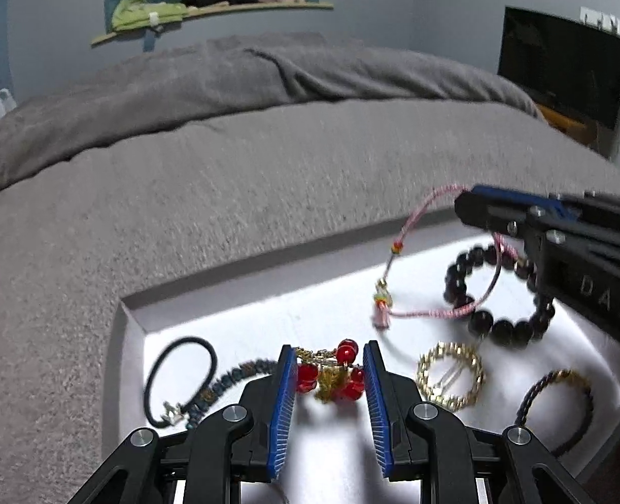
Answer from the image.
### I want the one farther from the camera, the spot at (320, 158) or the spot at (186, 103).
The spot at (186, 103).

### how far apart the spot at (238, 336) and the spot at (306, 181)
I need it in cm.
Approx. 19.1 cm.

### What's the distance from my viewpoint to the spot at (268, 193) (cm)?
Approx. 30.7 cm.

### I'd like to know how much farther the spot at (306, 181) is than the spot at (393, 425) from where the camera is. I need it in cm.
Approx. 25.0 cm.

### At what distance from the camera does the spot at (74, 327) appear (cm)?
Approx. 18.4 cm.

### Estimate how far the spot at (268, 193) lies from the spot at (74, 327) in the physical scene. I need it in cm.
Approx. 21.7 cm.

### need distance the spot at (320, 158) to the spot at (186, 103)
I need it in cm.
Approx. 34.0 cm.

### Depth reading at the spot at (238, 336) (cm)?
Approx. 18.1 cm.

